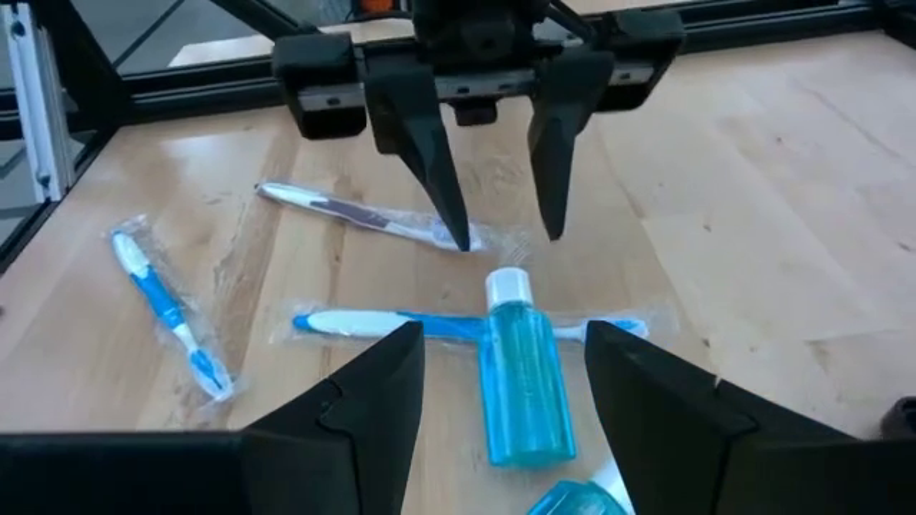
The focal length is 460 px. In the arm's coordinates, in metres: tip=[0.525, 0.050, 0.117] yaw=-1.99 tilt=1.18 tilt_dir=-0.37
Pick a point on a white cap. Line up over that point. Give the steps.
White cap: at (507, 279)
Spot straight below the gripper: (519, 504)
Offset right in the image ≈ 0.004 m
Offset up in the image ≈ 0.094 m
Image right, in the arm's axes = (cos(yaw), sin(yaw)) = (cos(-1.99), sin(-1.99)) = (-0.407, -0.913)
Image up, in the arm's axes = (-sin(yaw), cos(yaw)) = (0.913, -0.407)
Move = offset right × image right + offset up × image up = 0.004 × (-0.407, -0.913) + 0.094 × (0.913, -0.407) = (0.084, -0.042) m
Target = tip + move = (0.525, 0.050) + (0.084, -0.042) = (0.609, 0.008) m
Length of the move = √(0.084² + (-0.042)²) = 0.094 m
Lined up to begin with (within 0.02 m)? 0.094 ≥ 0.02, so no
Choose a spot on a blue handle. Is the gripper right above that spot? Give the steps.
Blue handle: at (166, 308)
Spot straight below the gripper: (519, 504)
Offset right in the image ≈ -0.191 m
Offset up in the image ≈ 0.105 m
Image right, in the arm's axes = (cos(yaw), sin(yaw)) = (cos(-1.99), sin(-1.99)) = (-0.407, -0.913)
Image up, in the arm's axes = (-sin(yaw), cos(yaw)) = (0.913, -0.407)
Move = offset right × image right + offset up × image up = -0.191 × (-0.407, -0.913) + 0.105 × (0.913, -0.407) = (0.174, 0.132) m
Target = tip + move = (0.525, 0.050) + (0.174, 0.132) = (0.699, 0.182) m
Length of the move = √(0.174² + 0.132²) = 0.218 m
Lined up (within 0.02 m)? 0.218 ≥ 0.02, so no
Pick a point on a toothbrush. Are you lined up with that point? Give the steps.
Toothbrush: at (211, 376)
Spot straight below the gripper: (519, 504)
Offset right in the image ≈ -0.143 m
Offset up in the image ≈ 0.056 m
Image right, in the arm's axes = (cos(yaw), sin(yaw)) = (cos(-1.99), sin(-1.99)) = (-0.407, -0.913)
Image up, in the arm's axes = (-sin(yaw), cos(yaw)) = (0.913, -0.407)
Move = offset right × image right + offset up × image up = -0.143 × (-0.407, -0.913) + 0.056 × (0.913, -0.407) = (0.109, 0.108) m
Target = tip + move = (0.525, 0.050) + (0.109, 0.108) = (0.634, 0.158) m
Length of the move = √(0.109² + 0.108²) = 0.153 m
Lined up (within 0.02 m)? 0.153 ≥ 0.02, so no
